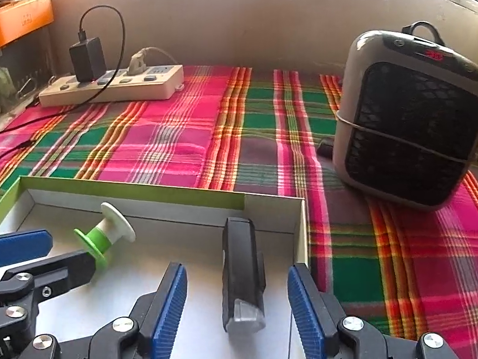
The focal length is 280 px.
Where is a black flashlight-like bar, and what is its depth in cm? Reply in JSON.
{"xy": [241, 282], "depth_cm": 14.2}
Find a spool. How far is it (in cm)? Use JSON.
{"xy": [105, 234], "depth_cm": 16.5}
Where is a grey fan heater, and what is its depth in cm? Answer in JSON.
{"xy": [410, 122], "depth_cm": 16.0}
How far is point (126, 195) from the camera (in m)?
0.192
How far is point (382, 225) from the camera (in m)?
0.198
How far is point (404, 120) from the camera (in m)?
0.161
